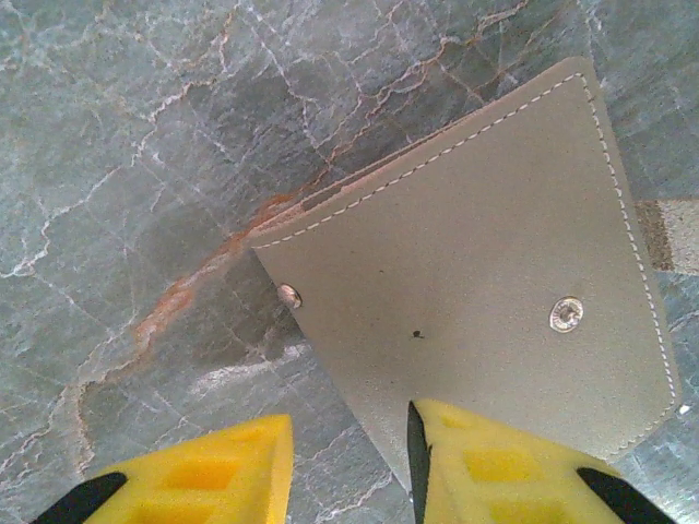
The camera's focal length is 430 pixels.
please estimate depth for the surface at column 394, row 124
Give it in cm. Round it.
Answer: The surface at column 394, row 124 sits about 10 cm away.
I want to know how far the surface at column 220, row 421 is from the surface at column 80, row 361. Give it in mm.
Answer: 38 mm or so.
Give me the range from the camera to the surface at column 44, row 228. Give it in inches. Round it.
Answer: That's 4 in.
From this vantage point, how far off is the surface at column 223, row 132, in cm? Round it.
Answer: It's about 10 cm away.
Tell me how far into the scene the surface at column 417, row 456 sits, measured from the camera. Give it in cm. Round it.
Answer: 8 cm or so.
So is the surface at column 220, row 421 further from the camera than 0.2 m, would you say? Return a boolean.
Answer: False
